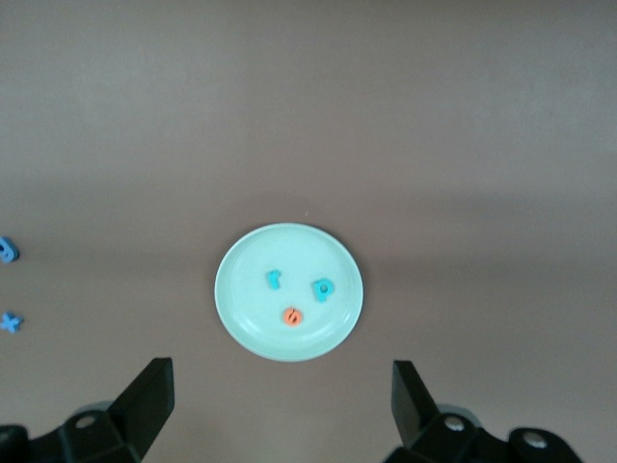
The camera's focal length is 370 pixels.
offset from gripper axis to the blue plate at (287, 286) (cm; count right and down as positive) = -1.8, 5.5
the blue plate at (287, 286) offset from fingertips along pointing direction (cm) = 34.9
